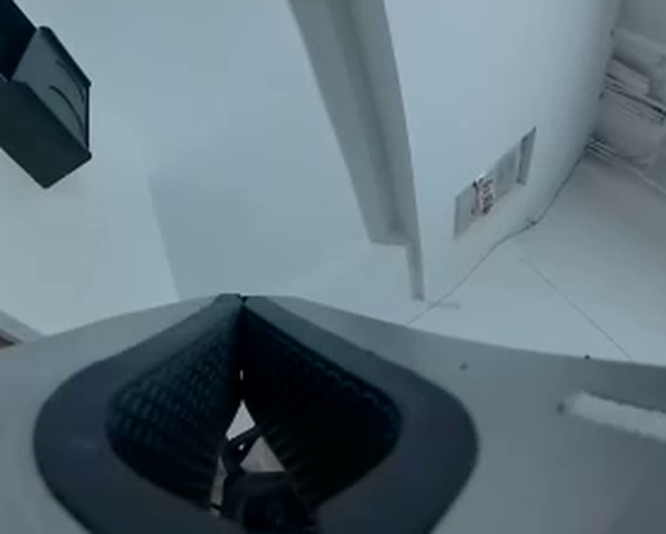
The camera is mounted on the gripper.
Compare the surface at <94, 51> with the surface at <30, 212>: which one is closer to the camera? The surface at <30, 212>.
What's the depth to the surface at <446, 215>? 1.52 m.
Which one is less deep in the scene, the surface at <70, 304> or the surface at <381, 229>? The surface at <70, 304>.
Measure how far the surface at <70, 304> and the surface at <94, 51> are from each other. 0.53 m.
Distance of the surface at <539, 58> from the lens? 1.20 m.
